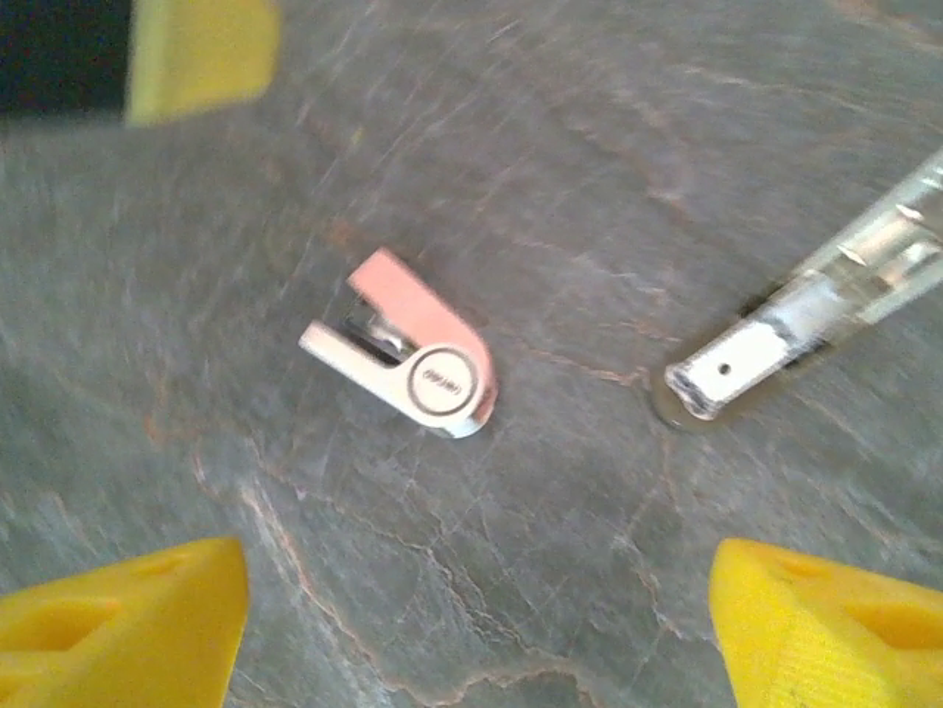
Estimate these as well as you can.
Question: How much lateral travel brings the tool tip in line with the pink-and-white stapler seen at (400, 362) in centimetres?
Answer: left 2.6

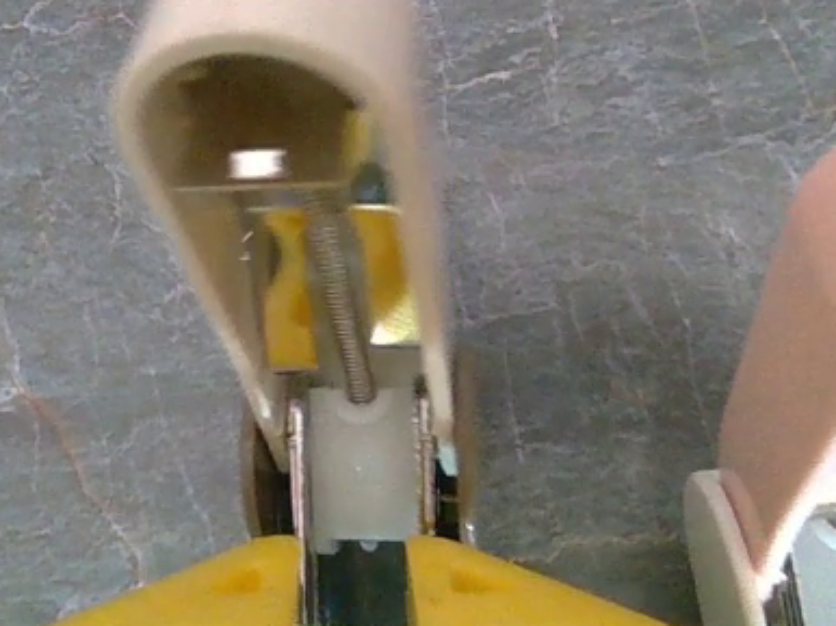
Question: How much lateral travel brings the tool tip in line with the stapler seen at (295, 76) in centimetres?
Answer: left 0.5

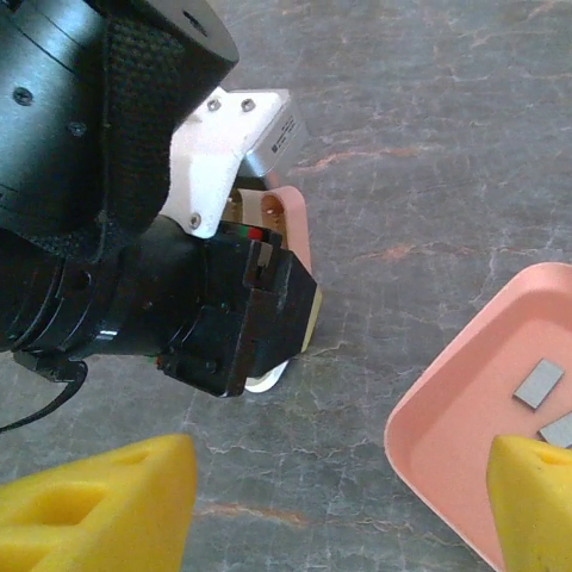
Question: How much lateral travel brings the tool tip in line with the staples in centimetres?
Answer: right 10.8

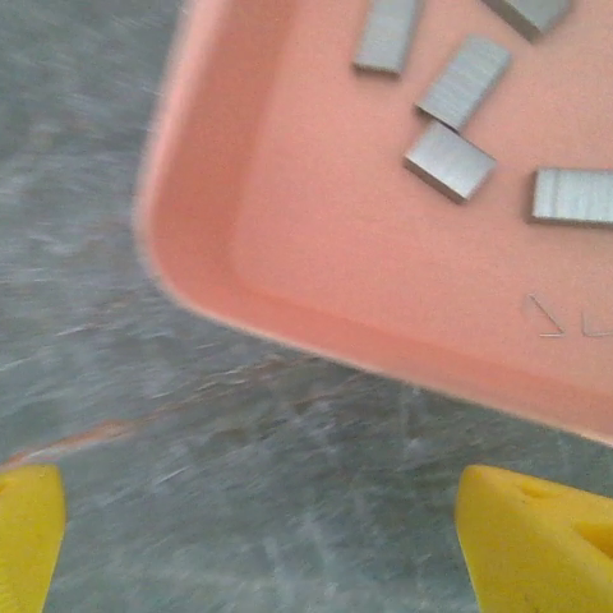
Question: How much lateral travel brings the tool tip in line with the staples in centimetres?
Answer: right 5.2

